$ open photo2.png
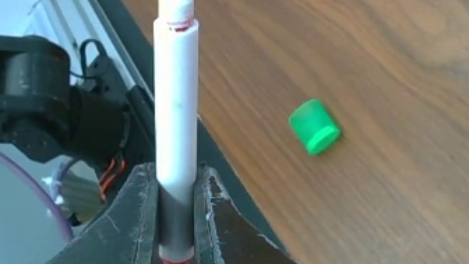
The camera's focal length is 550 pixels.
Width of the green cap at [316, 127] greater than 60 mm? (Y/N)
N
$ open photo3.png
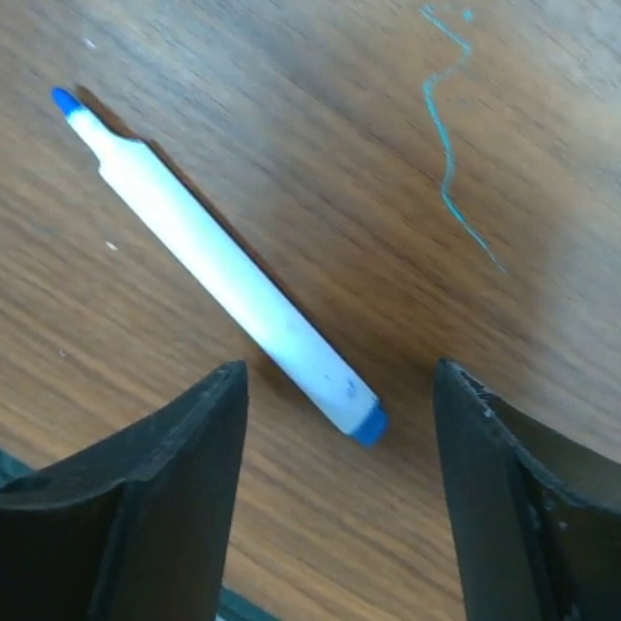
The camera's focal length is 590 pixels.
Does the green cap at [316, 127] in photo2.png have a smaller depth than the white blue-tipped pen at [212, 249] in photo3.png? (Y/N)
N
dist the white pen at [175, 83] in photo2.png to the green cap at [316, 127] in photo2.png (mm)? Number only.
275
